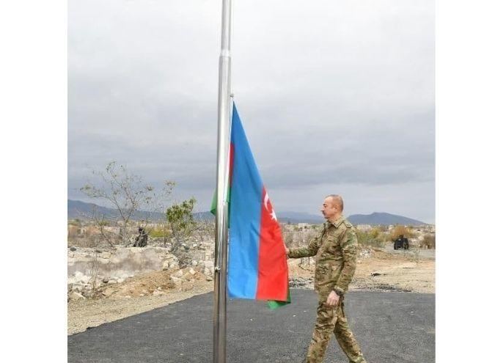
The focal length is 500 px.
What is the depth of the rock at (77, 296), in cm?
1040.6
